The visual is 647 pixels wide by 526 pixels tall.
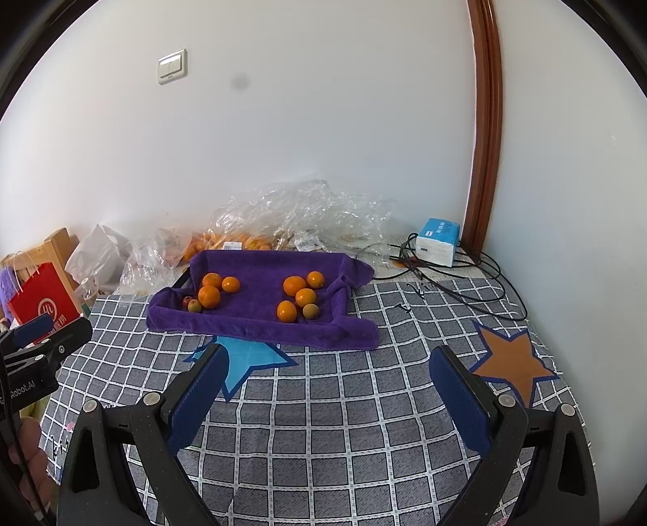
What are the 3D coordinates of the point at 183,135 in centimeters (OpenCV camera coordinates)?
(-36.5, -33.8, 52.3)

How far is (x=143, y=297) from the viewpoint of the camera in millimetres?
428

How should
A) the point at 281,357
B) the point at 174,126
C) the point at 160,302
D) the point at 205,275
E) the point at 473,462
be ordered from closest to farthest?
the point at 473,462 < the point at 281,357 < the point at 160,302 < the point at 205,275 < the point at 174,126

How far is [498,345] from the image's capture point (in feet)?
1.034

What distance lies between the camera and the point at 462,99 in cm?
47.5

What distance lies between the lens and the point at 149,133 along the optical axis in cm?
50.4

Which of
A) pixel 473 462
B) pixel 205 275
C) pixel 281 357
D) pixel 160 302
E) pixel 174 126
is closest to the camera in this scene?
pixel 473 462

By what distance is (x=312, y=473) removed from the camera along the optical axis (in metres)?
0.193

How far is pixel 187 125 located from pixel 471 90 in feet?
2.431

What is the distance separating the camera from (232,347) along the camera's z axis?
0.350 m

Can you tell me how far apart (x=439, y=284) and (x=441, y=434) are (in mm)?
303

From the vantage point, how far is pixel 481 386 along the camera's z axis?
7.0cm

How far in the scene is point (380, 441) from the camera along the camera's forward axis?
0.721 ft

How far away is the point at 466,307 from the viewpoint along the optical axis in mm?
401

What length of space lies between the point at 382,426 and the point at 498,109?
703 millimetres

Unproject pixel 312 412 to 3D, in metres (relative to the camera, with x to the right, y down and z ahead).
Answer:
(-0.014, 0.176, 0.260)

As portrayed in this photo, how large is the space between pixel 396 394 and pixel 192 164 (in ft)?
2.223

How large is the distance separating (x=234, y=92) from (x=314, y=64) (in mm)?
199

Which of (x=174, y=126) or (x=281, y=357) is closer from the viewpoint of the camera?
(x=281, y=357)

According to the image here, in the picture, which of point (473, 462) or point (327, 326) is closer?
point (473, 462)

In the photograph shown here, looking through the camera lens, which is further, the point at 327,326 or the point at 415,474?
the point at 327,326

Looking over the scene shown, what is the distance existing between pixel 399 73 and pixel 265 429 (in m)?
0.730

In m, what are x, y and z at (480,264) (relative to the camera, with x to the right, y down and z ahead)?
(0.393, 0.000, 0.541)
